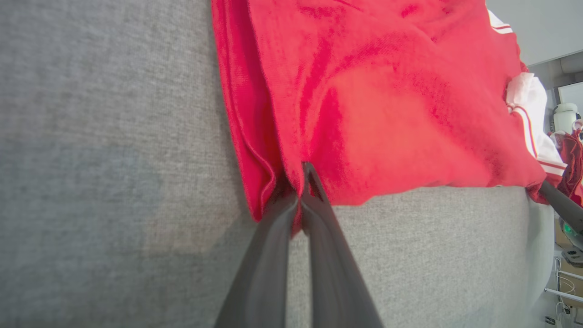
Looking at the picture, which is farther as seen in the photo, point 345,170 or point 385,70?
point 385,70

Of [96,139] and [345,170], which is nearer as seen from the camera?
[96,139]

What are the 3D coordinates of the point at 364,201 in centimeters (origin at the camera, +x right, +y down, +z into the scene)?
(3.6, 2.2, 11.0)

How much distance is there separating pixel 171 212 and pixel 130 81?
40mm

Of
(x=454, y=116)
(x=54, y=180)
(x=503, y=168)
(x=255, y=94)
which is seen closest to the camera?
(x=54, y=180)

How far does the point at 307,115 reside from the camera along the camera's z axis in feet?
0.316

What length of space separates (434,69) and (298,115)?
0.103m

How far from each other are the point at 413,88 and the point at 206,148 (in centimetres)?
12.6

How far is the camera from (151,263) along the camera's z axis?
0.063 m

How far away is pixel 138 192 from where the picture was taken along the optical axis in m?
0.062

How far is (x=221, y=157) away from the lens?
0.239 feet

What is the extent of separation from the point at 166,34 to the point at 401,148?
120mm

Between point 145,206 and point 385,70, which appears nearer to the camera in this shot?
point 145,206

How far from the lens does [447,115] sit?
146mm

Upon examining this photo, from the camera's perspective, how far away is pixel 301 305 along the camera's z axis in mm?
88

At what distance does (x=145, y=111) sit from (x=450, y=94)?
168mm

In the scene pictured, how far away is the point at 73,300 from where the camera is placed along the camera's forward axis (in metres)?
0.054

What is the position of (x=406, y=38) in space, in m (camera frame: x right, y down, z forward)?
(0.066, -0.069, 0.126)

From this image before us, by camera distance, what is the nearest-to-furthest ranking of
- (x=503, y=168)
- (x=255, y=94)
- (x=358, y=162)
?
(x=255, y=94) < (x=358, y=162) < (x=503, y=168)

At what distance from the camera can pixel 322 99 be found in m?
0.102

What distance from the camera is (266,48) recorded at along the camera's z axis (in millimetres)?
85

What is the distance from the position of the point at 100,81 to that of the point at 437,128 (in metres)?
0.172

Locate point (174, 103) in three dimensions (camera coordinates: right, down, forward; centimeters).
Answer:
(-3.6, -1.6, 6.7)
